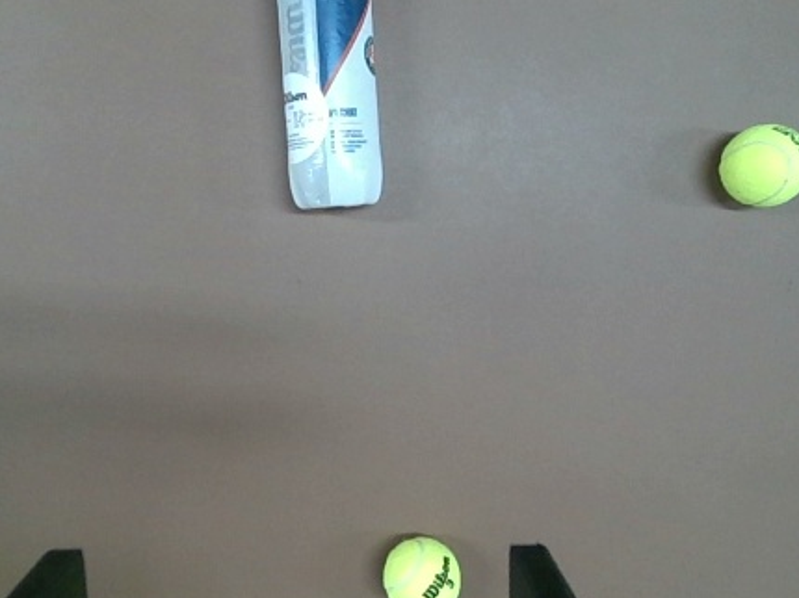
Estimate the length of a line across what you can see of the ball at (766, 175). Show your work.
Real span: about 6.5 cm
Edges: (766, 125), (766, 207)
Apparent span = 207 - 125 = 82 px
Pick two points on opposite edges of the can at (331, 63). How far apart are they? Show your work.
Real span: about 7.1 cm
Edges: (283, 67), (374, 61)
Apparent span = sqrt((374 - 283)^2 + (67 - 61)^2) = 91 px
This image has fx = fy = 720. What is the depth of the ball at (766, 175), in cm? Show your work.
Depth = focal length * real span / apparent span = 720 * 6.5 / 82 = 57.1 cm
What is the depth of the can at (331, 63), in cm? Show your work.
Depth = focal length * real span / apparent span = 720 * 7.1 / 91 = 56.2 cm
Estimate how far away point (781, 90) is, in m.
0.611
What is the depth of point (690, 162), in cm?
62.0
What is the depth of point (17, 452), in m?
0.657
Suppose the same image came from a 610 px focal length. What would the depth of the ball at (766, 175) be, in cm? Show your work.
Depth = focal length * real span / apparent span = 610 * 6.5 / 82 = 48.4 cm
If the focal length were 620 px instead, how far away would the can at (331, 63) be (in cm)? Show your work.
Depth = focal length * real span / apparent span = 620 * 7.1 / 91 = 48.4 cm
